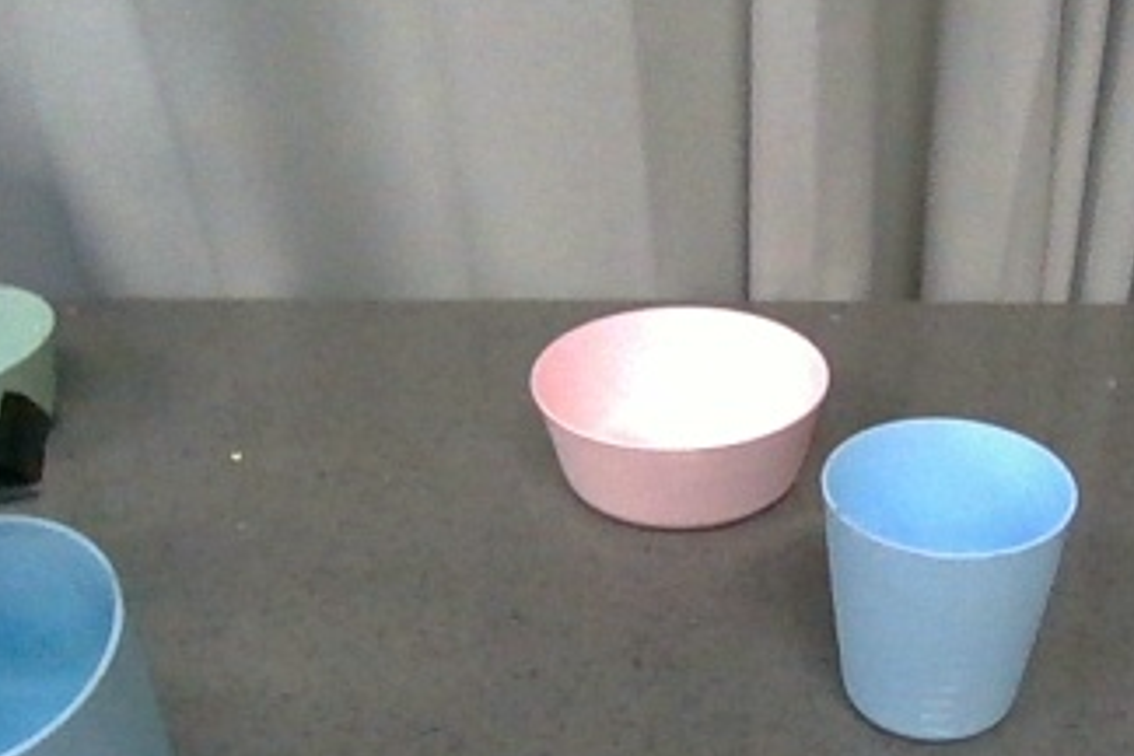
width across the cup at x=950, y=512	65mm
